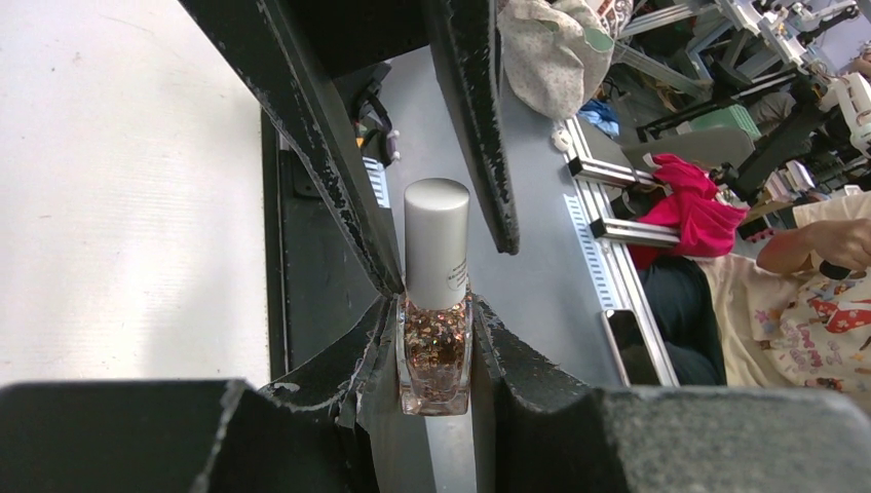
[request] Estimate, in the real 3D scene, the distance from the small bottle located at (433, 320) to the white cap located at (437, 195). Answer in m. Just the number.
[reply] 0.034
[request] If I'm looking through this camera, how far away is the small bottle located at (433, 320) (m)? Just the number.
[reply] 0.117
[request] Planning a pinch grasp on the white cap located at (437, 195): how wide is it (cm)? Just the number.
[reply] 1.5
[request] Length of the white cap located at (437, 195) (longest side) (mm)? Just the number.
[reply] 34
